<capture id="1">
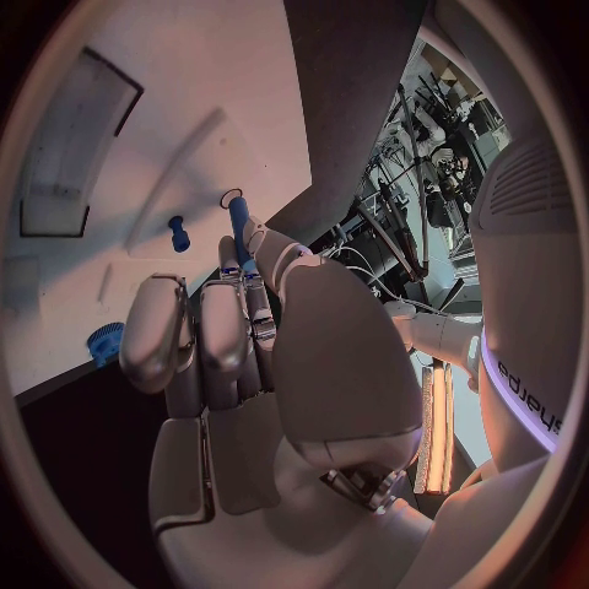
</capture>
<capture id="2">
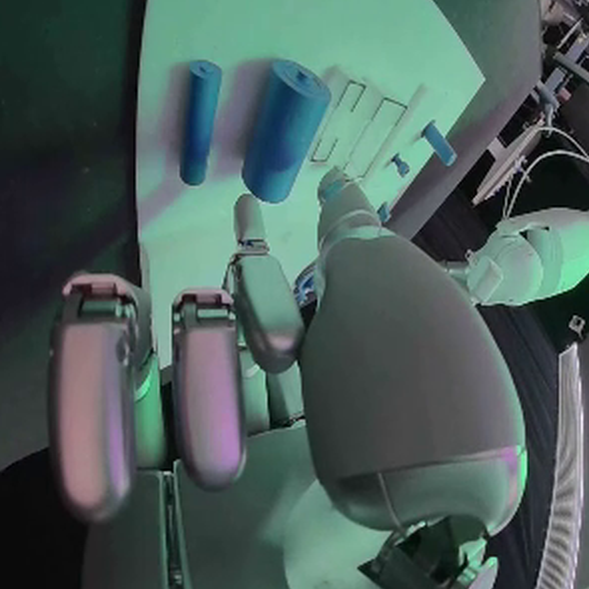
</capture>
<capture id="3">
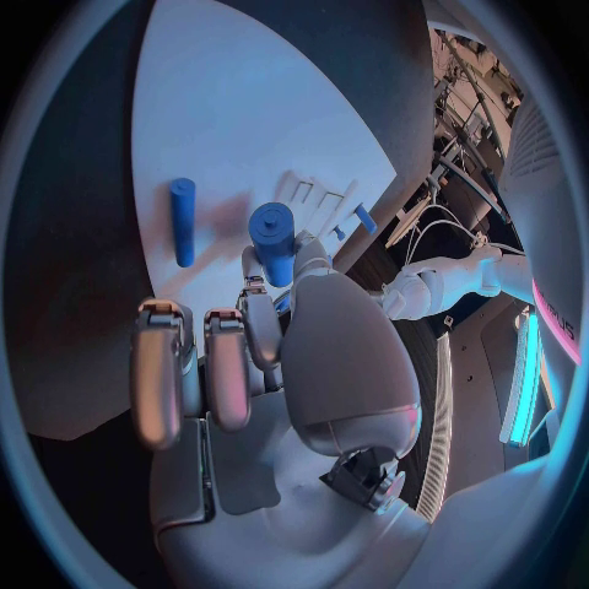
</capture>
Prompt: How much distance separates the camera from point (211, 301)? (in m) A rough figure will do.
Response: Relative to the camera, point (211, 301) sits at a depth of 0.19m.

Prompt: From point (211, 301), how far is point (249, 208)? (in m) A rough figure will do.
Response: The distance from point (211, 301) to point (249, 208) is 0.11m.

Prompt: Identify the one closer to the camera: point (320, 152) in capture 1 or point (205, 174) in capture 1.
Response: Between point (320, 152) in capture 1 and point (205, 174) in capture 1, the one that comes first in depth is point (205, 174) in capture 1.

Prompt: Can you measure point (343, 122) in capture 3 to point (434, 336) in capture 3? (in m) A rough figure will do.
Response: As the crow flies, point (343, 122) in capture 3 to point (434, 336) in capture 3 is 3.10m.

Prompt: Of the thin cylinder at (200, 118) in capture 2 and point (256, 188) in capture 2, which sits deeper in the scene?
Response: Of the thin cylinder at (200, 118) in capture 2 and point (256, 188) in capture 2, the one farther from the camera is point (256, 188) in capture 2.

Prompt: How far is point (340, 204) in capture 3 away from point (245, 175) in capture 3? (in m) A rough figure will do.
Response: A string stretched from point (340, 204) in capture 3 to point (245, 175) in capture 3 would measure 0.15m.

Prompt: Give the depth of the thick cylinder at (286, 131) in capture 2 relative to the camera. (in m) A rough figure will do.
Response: Relative to the camera, the thick cylinder at (286, 131) in capture 2 sits at a depth of 0.12m.

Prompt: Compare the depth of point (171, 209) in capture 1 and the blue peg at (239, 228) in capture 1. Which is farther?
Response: Ranking point (171, 209) in capture 1 and the blue peg at (239, 228) in capture 1 by depth, the farther comes out as the blue peg at (239, 228) in capture 1.

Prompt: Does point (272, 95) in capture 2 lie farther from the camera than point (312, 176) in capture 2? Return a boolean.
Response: False

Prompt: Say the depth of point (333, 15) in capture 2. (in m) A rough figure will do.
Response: Seen from the camera, point (333, 15) in capture 2 lies at a depth of 0.11m.

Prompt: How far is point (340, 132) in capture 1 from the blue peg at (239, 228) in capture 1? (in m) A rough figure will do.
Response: The 3D distance between point (340, 132) in capture 1 and the blue peg at (239, 228) in capture 1 comes to 0.14m.

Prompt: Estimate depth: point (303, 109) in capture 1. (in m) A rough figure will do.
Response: Seen from the camera, point (303, 109) in capture 1 lies at a depth of 0.10m.

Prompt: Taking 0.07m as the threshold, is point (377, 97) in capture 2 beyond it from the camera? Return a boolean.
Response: True

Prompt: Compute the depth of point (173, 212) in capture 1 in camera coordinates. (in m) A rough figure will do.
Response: In camera coordinates, point (173, 212) in capture 1 has a depth of 0.10m.

